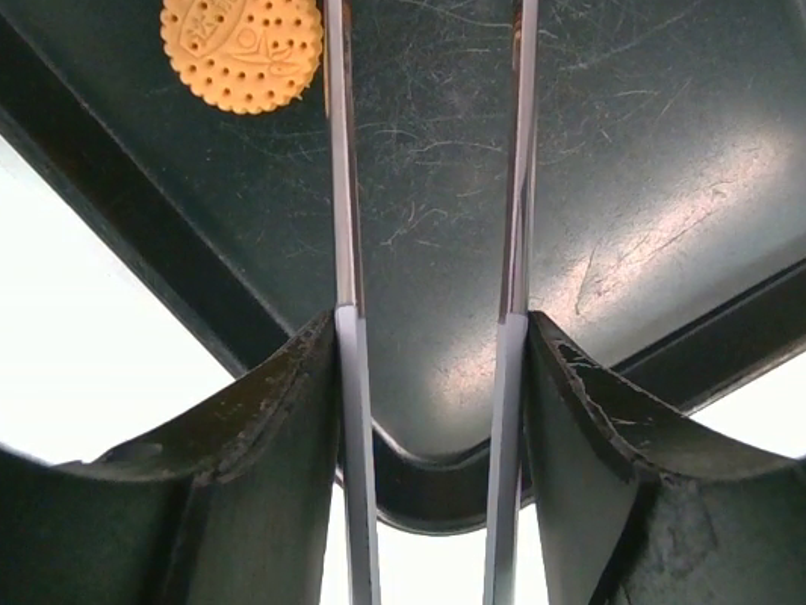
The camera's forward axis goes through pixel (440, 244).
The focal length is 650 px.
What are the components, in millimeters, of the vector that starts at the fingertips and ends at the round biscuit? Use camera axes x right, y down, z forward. (-58, -82, 44)
